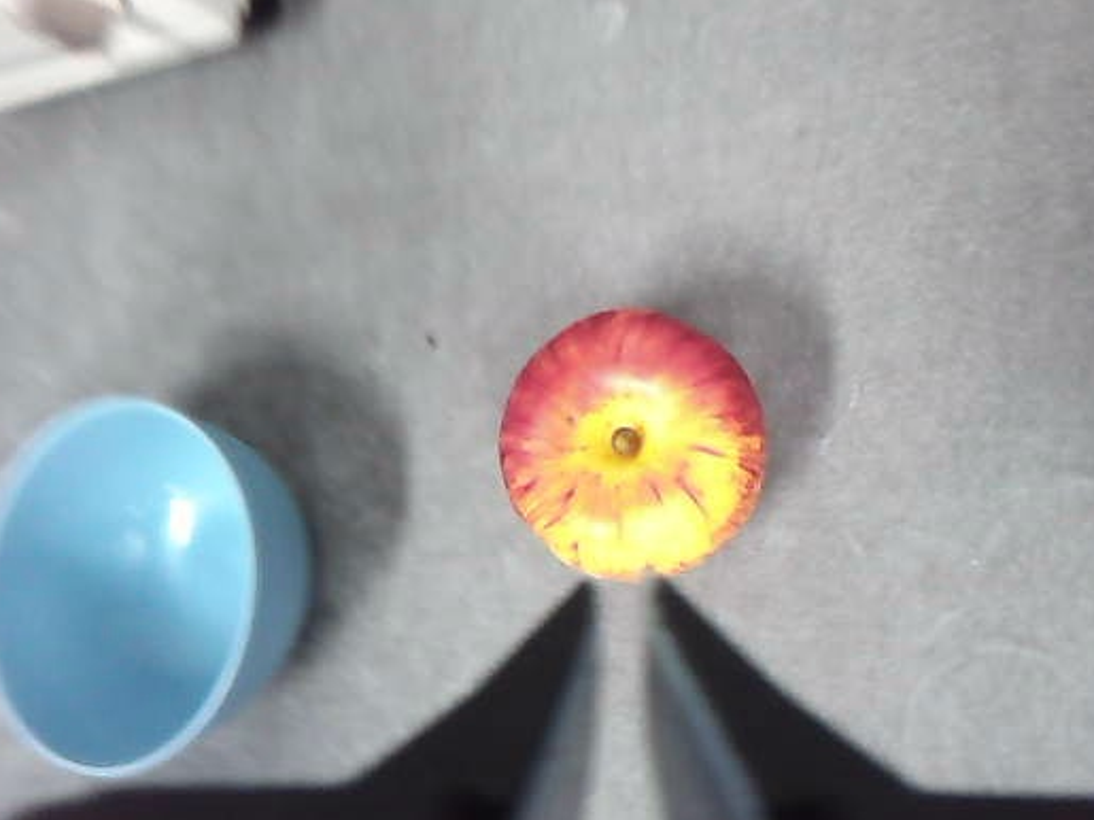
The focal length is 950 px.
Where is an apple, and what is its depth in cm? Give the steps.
Location: (634, 442)
Endpoints: (543, 346), (723, 541)
Apparent size = √((723 - 543)² + (541 - 346)²) = 265 px
True size ≈ 7.1 cm
Depth = focal length × true size / apparent size = 950 × 7.1 / 265 = 25.5 cm
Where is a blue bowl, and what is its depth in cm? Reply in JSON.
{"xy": [147, 589], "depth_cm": 37.8}
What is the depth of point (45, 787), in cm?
39.5
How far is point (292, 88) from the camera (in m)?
0.38
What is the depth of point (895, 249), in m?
0.29
